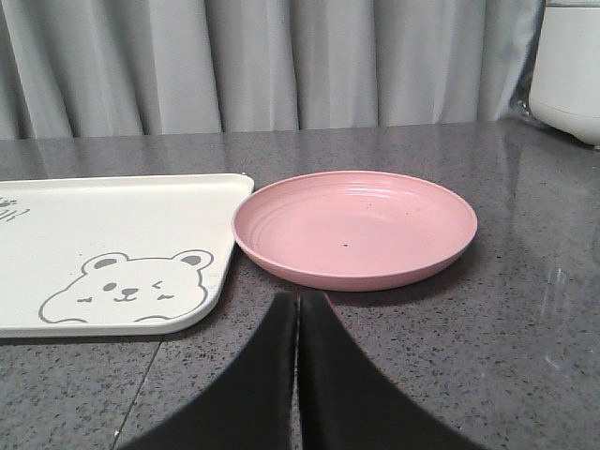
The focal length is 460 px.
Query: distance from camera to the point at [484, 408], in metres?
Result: Estimated at 0.235 metres.
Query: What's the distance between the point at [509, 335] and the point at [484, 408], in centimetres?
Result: They're about 6.4 centimetres apart.
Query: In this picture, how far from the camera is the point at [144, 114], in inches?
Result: That's 30.4 inches.
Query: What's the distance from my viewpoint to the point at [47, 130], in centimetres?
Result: About 78.1 centimetres.
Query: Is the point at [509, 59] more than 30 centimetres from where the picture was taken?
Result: Yep
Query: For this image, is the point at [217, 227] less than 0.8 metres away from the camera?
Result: Yep
